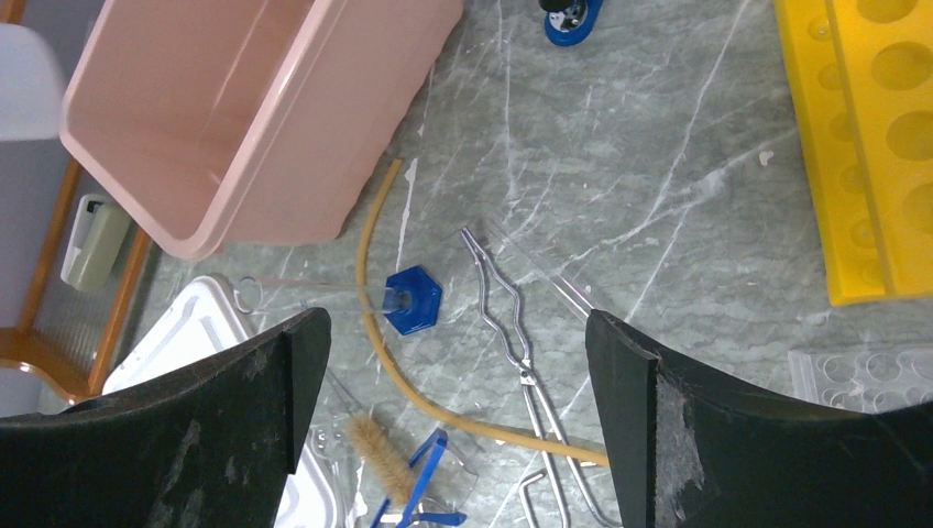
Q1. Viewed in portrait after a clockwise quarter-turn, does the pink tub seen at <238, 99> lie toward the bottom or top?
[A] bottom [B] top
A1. [B]

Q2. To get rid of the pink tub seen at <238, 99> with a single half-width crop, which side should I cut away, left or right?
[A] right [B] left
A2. [B]

